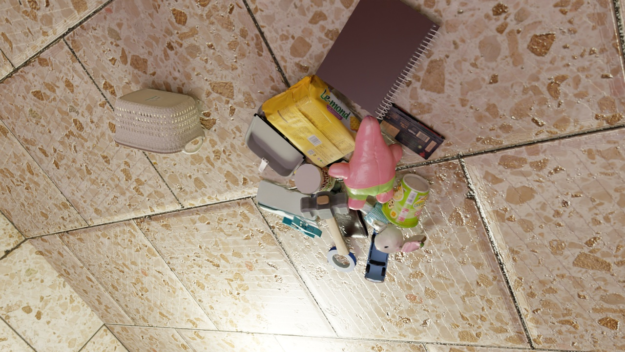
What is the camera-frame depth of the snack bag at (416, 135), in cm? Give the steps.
Edge pixels: (385, 113), (437, 148)
Physical size across the line of sight ≈ 14.5 cm
Size in the image = sqrt((437 - 385)^2 + (148 - 113)^2) = 63 px
Focal length ≈ 450 px
Distance from the camera = focal length * physical size / size in the image = 450 * 14.5 / 63 = 103.6 cm
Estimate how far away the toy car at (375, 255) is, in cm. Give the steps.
Edge pixels: (377, 232), (368, 280)
Physical size across the line of sight ≈ 13.4 cm
Size in the image = sqrt((377 - 368)^2 + (280 - 232)^2) = 49 px
Distance from the camera = focal length * physical size / size in the image = 450 * 13.4 / 49 = 123.1 cm
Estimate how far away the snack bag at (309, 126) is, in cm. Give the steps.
Edge pixels: (285, 90), (347, 155)
Physical size across the line of sight ≈ 20.9 cm
Size in the image = sqrt((347 - 285)^2 + (155 - 90)^2) = 90 px
Distance from the camera = focal length * physical size / size in the image = 450 * 20.9 / 90 = 104.5 cm
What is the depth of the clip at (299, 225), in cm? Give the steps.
Edge pixels: (283, 217), (321, 236)
Physical size across the line of sight ≈ 12.4 cm
Size in the image = sqrt((321 - 283)^2 + (236 - 217)^2) = 42 px
Distance from the camera = focal length * physical size / size in the image = 450 * 12.4 / 42 = 132.9 cm
